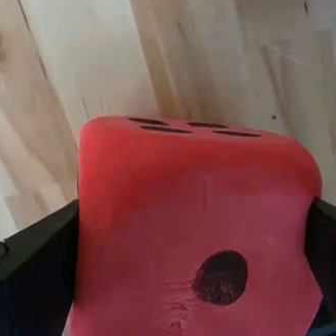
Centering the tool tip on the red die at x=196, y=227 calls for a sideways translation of 0.1 in left.
